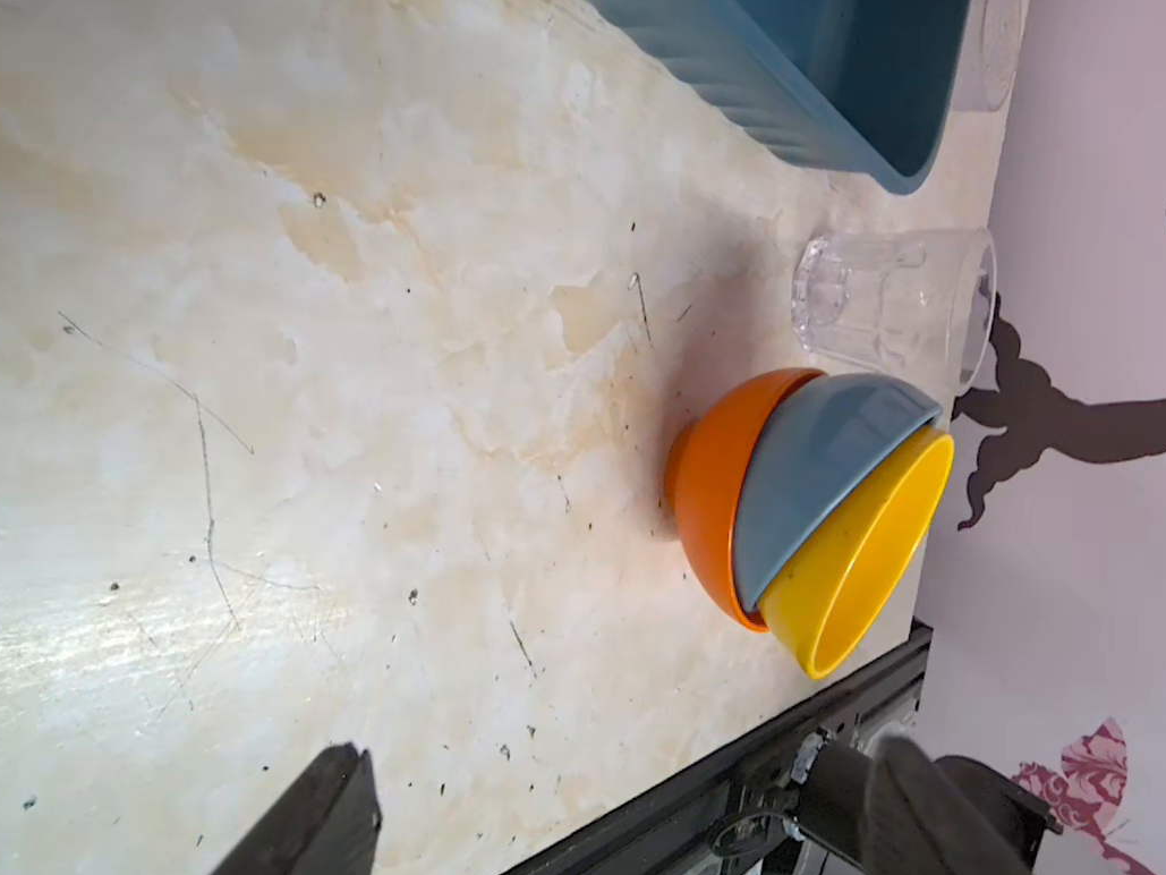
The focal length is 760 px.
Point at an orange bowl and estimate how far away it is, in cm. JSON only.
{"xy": [709, 457], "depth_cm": 32.3}
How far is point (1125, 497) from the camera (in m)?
0.705
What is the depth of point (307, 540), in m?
0.222
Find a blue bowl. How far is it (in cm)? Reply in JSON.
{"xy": [845, 419], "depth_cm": 29.5}
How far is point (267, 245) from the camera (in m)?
0.199
